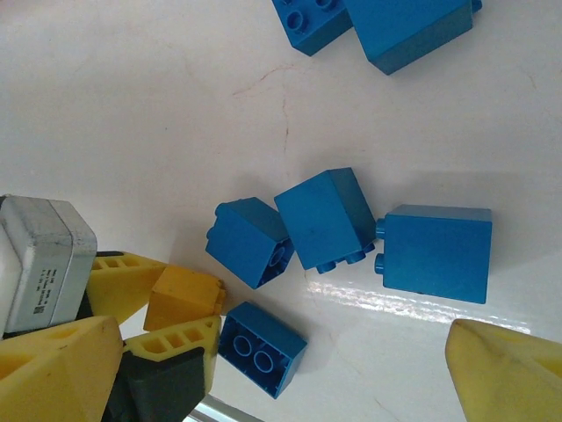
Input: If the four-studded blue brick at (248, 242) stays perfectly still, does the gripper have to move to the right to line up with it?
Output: Nope
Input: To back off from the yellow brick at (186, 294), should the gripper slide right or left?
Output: Right
